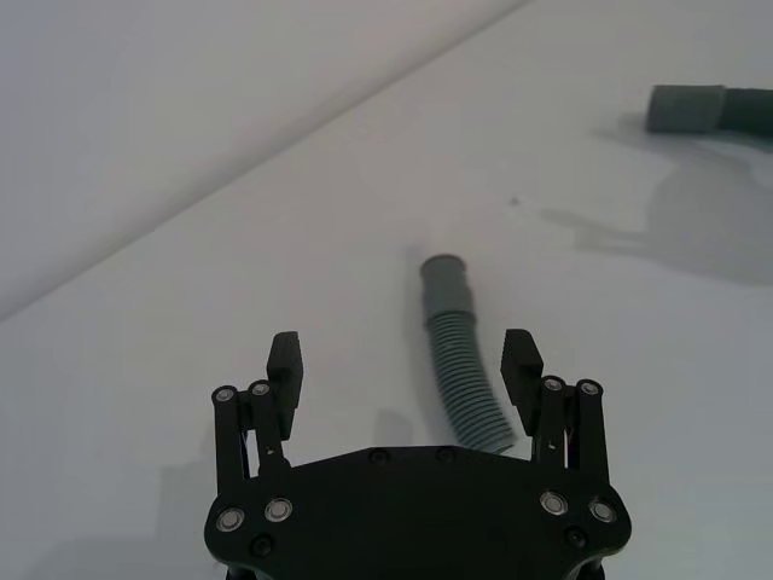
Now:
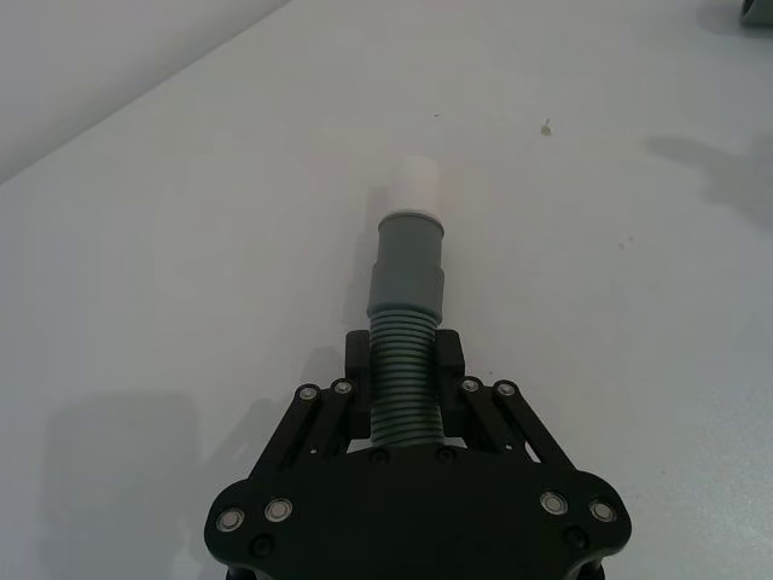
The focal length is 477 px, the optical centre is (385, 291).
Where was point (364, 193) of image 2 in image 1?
[384, 249]
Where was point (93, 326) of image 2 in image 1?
[192, 341]
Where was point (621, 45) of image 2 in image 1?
[565, 146]
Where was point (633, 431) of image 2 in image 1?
hidden
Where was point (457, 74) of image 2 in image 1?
[449, 168]
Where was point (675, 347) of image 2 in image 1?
[605, 340]
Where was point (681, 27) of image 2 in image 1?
[607, 133]
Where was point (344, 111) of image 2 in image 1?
[369, 195]
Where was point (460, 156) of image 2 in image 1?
[452, 222]
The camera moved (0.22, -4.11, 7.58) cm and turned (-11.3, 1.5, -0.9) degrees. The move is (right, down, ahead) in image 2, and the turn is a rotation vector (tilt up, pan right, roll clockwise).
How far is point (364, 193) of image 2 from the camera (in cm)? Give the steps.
In image 1: (384, 249)
Lens distortion: small
Without the rotation = (384, 249) rotated by (11.3, -1.5, 0.9) degrees = (373, 151)
Disparity in y = 151 − 193 = -42 px
Pixels from centre = 151 − 291 = -140 px
Depth = (focal length × move down − pixels from centre × move ahead) ÷ disparity = (477 × (-4.11) − (-140) × 7.58) ÷ (-42) = (-1960.47 − (-1061.2)) ÷ (-42) = -899.27 ÷ (-42) = 21.4 cm
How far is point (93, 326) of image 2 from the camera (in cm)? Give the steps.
In image 1: (192, 341)
Lens distortion: small
Without the rotation = (192, 341) rotated by (11.3, -1.5, 0.9) degrees = (177, 243)
Disparity in x = 177 − 93 = 84 px
Pixels from centre = 177 − 385 = -208 px
Depth = (focal length × move right − pixels from centre × move ahead) ÷ disparity = (477 × 0.22 − (-208) × 7.58) ÷ 84 = (104.94 − (-1576.64)) ÷ 84 = 1681.58 ÷ 84 = 20.0 cm
